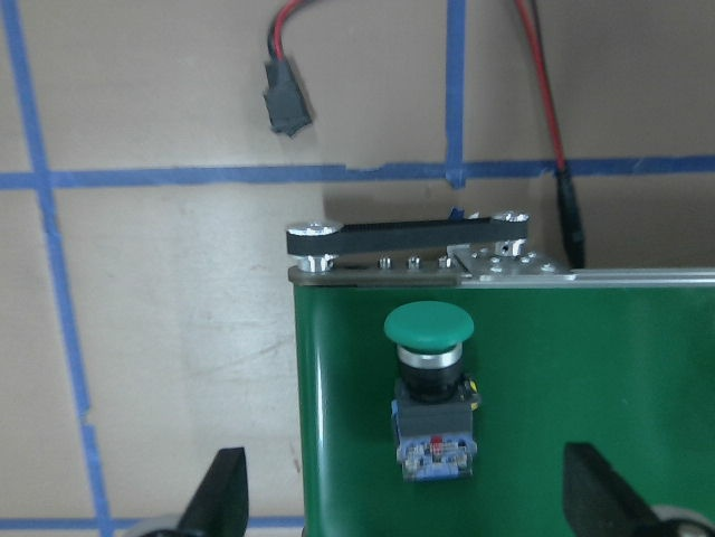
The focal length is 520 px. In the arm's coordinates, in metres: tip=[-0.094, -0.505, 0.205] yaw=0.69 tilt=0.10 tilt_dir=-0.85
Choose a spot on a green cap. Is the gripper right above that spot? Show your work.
Green cap: pixel (428, 327)
Spot straight below the gripper: (386, 349)
Gap right in the image ≈ 0.018 m
Gap up in the image ≈ 0.016 m
Image right, in the arm's axes = (cos(yaw), sin(yaw)) = (cos(0.69), sin(0.69)) = (0.771, 0.637)
Image up, in the arm's axes = (-sin(yaw), cos(yaw)) = (-0.637, 0.771)
Move = gap right × image right + gap up × image up = 0.018 × (0.771, 0.637) + 0.016 × (-0.637, 0.771) = (0.004, 0.024) m
New position = tip + move = (-0.094, -0.505) + (0.004, 0.024) = (-0.090, -0.481) m
Length of the move = √(0.004² + 0.024²) = 0.024 m
Lined up (within 0.02 m)? 0.024 ≥ 0.02, so no
